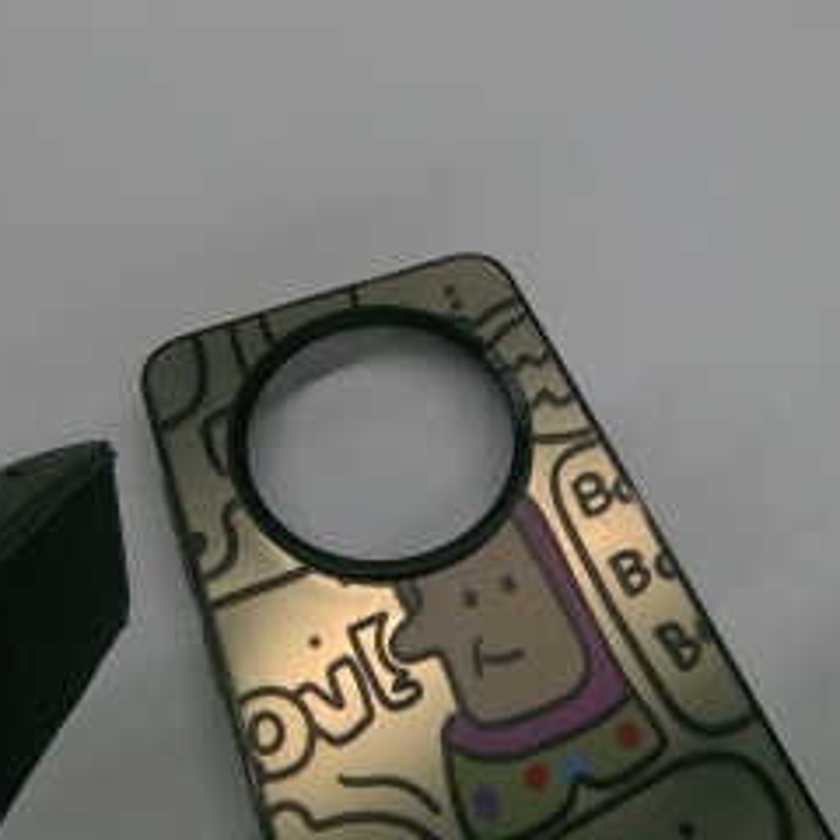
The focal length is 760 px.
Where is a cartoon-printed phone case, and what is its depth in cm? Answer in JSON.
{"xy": [481, 691], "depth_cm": 12.1}
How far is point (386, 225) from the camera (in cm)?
18.1
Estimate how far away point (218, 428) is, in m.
0.14
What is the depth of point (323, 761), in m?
0.12
